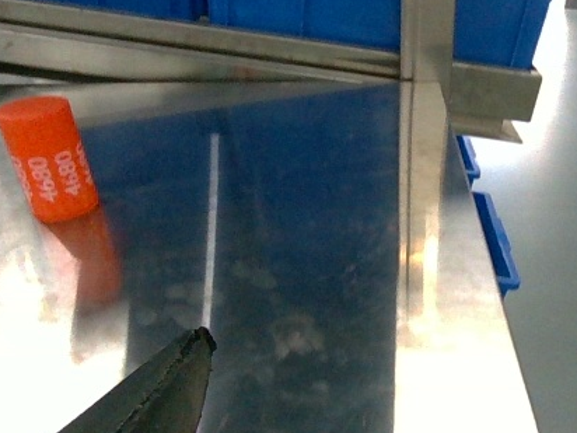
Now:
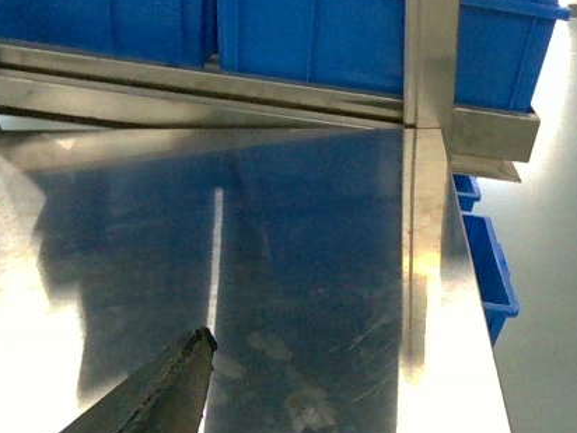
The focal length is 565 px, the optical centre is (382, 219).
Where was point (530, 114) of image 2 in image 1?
[531, 71]
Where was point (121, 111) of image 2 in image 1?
[105, 64]
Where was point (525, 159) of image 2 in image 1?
[526, 118]
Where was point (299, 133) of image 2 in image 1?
[291, 87]
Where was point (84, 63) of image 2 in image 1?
[67, 15]
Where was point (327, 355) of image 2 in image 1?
[316, 283]
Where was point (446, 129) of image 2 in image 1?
[444, 84]
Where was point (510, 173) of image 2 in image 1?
[510, 133]
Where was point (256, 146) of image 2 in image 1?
[247, 98]
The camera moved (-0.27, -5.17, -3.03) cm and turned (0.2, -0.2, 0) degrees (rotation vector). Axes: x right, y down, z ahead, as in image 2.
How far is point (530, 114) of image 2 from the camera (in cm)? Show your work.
Same point in image 1: (531, 71)
Lens distortion: small
With the camera's turn undone = (531, 71) rotated by (-0.2, 0.2, 0) degrees = (533, 73)
Parallax in y = 73 - 114 = -41 px
Pixels from centre = 73 - 219 = -146 px
Depth = (focal length * move down - pixels from centre * move ahead) / parallax = (565 * (-5.17) - (-146) * (-3.03)) / (-41) = (-2921.05 - 442.38) / (-41) = -3363.43 / (-41) = 82.0 cm
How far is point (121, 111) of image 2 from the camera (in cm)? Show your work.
Same point in image 1: (105, 64)
Lens distortion: small
With the camera's turn undone = (105, 64) rotated by (-0.2, 0.2, 0) degrees = (108, 66)
Parallax in y = 66 - 111 = -45 px
Pixels from centre = 66 - 219 = -153 px
Depth = (focal length * move down - pixels from centre * move ahead) / parallax = (565 * (-5.17) - (-153) * (-3.03)) / (-45) = (-2921.05 - 463.59) / (-45) = -3384.64 / (-45) = 75.2 cm
